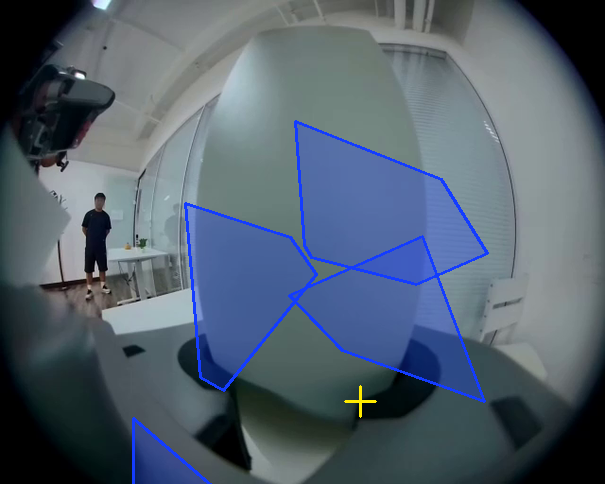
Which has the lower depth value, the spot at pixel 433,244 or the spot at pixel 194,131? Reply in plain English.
The closer one is the spot at pixel 433,244.
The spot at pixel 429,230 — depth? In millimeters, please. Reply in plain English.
Its depth is about 435 mm.
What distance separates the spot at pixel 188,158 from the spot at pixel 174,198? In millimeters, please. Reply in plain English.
That's roughly 415 mm.
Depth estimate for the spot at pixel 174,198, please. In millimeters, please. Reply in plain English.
About 1085 mm from the camera.
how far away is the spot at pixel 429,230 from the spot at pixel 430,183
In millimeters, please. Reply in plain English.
It comes to 185 mm.
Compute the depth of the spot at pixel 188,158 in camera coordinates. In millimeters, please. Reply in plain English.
Estimated at 996 mm.
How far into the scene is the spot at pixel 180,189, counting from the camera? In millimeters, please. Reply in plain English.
1041 mm, roughly.
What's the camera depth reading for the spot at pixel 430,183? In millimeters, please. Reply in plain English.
Its depth is about 427 mm.
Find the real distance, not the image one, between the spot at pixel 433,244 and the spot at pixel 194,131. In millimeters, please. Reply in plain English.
Close to 1989 mm.
